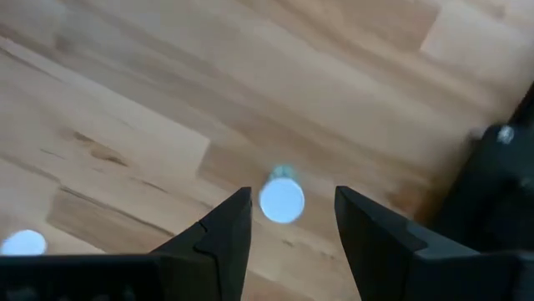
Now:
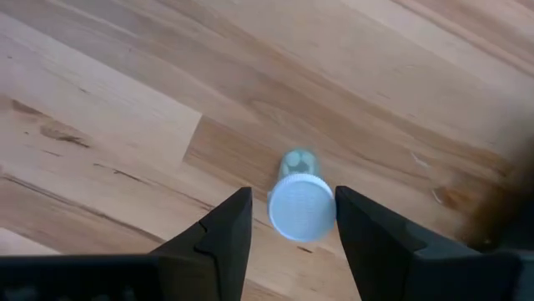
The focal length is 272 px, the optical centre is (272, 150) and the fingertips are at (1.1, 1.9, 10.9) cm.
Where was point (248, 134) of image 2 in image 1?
[244, 154]
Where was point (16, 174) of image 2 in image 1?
[70, 186]
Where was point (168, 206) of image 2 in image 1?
[184, 211]
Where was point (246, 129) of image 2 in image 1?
[243, 150]
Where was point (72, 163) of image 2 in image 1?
[113, 177]
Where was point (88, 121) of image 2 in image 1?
[127, 146]
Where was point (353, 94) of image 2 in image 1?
[320, 126]
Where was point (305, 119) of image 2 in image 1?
[286, 143]
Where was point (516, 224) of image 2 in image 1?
[444, 219]
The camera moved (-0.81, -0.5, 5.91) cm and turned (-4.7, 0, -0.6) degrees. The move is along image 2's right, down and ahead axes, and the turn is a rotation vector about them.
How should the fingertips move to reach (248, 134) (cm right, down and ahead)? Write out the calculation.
In image 1: (244, 154)
Lens distortion: small
Without the rotation = (244, 154) rotated by (4.7, 0, 0.6) degrees = (244, 131)
Disparity in x = 244 − 248 = -4 px, too small to triangulate
Depth by eye ≈ 16.3 cm
Right of the camera = (x − centre x) × depth / focal length = (248 − 272) × 16.3 / 272 = -1.4 cm
Down from the camera = (y − centre y) × depth / focal length = (134 − 150) × 16.3 / 272 = -1.0 cm
Offset = (right, down, depth) − fingertips = (-1.4, -1.0, 16.3) − (1.1, 1.9, 10.9) = (-2.5, -2.9, 5.4) cm
Between the fingers? no
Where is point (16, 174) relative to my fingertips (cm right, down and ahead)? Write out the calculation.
In image 1: (70, 186)
Lens distortion: small
Without the rotation = (70, 186) rotated by (4.7, 0, 0.6) degrees = (71, 161)
Disparity in x = 71 − 16 = 55 px
Pixels from centre = 71 − 272 = -201 px
Depth = (focal length × move right − pixels from centre × move ahead) / disparity = (272 × (-0.81) − (-201) × 5.91) / 55 = (-220.32 − (-1187.91)) / 55 = 967.59 / 55 = 17.6 cm
Right of the camera ≈ -16.9 cm
Down from the camera ≈ 1.6 cm
Offset = (right, down, depth) − fingertips = (-16.9, 1.6, 17.6) − (1.1, 1.9, 10.9) = (-18.0, -0.3, 6.7) cm
Between the fingers? no
